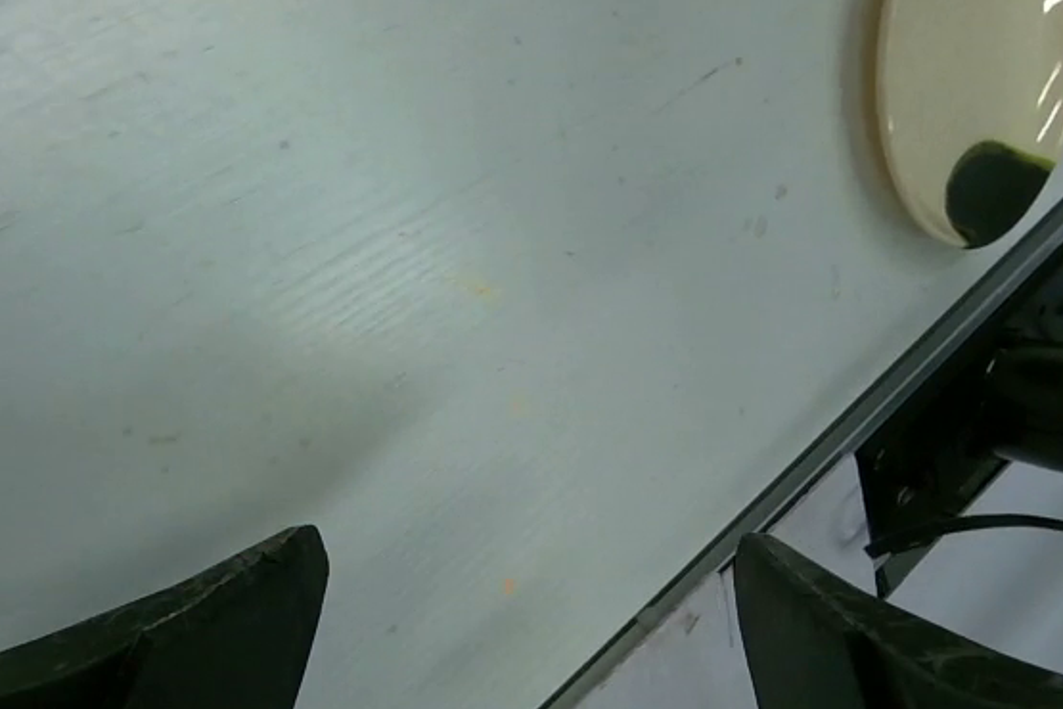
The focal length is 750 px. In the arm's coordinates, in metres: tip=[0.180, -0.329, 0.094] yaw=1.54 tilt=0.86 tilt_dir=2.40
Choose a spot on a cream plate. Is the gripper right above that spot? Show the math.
Cream plate: pixel (977, 71)
Going straight down, the gripper lands at: (369, 464)
Gap right in the image ≈ 0.276 m
Gap up in the image ≈ 0.133 m
Image right, in the arm's axes = (cos(yaw), sin(yaw)) = (cos(1.54), sin(1.54)) = (0.031, 1.000)
Image up, in the arm's axes = (-sin(yaw), cos(yaw)) = (-1.000, 0.031)
Move = gap right * image right + gap up * image up = 0.276 * (0.031, 1.000) + 0.133 * (-1.000, 0.031) = (-0.124, 0.280) m
Goal = tip + move = (0.180, -0.329) + (-0.124, 0.280) = (0.056, -0.049) m
Length of the move = sqrt((-0.124)^2 + 0.280^2) = 0.306 m
Lined up (within 0.02 m)? 0.306 >= 0.02, so no
